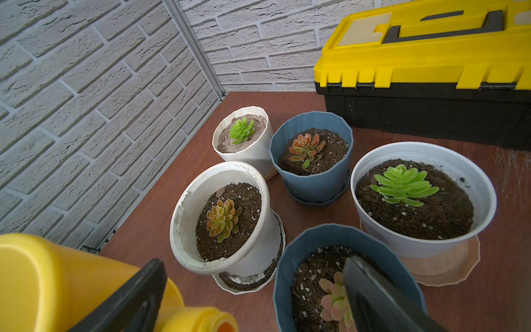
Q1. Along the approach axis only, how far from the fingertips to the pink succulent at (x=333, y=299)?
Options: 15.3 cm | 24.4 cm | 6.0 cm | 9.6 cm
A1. 6.0 cm

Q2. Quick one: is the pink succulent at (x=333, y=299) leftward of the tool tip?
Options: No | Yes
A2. No

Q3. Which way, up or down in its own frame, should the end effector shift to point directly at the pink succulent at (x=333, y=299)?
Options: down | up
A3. down

